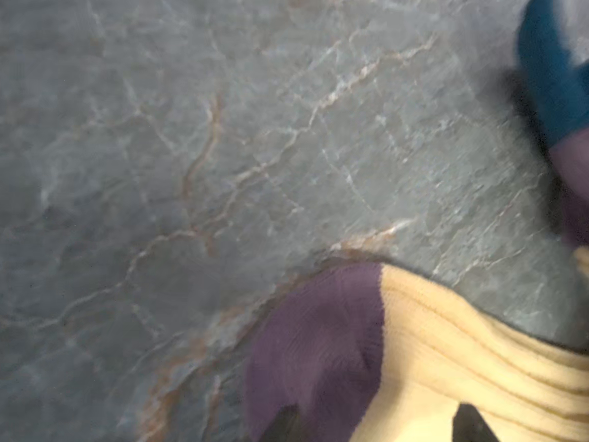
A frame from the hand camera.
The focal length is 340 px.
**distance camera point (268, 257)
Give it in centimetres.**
11.2 centimetres

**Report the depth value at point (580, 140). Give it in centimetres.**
11.5 centimetres

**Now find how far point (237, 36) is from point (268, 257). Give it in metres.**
0.065 metres

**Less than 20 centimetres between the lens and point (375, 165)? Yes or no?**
yes

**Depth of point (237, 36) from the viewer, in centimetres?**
11.5 centimetres

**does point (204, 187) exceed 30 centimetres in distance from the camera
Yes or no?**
no

